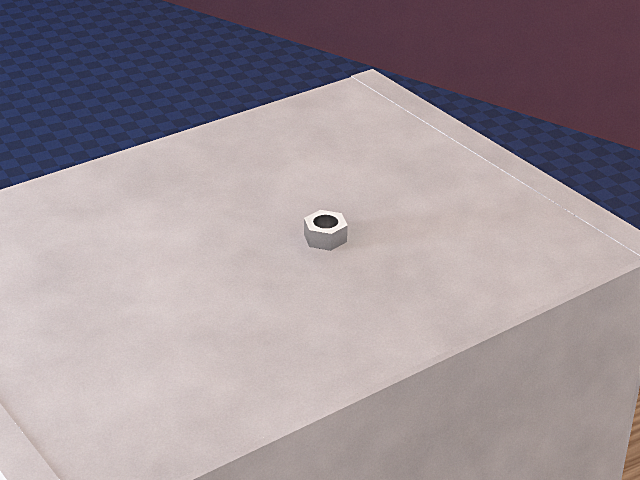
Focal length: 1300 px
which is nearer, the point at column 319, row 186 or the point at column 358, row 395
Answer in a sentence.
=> Between the point at column 319, row 186 and the point at column 358, row 395, the one more in the foreground is the point at column 358, row 395.
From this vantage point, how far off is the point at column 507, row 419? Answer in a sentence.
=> The distance from the camera to the point at column 507, row 419 is 62.1 cm.
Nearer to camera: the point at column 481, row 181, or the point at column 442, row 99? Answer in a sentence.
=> When the point at column 481, row 181 and the point at column 442, row 99 are compared by distance to the camera, the closer is the point at column 481, row 181.
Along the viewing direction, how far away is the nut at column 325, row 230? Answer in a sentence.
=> In this image, the depth of the nut at column 325, row 230 is roughly 63.2 cm.
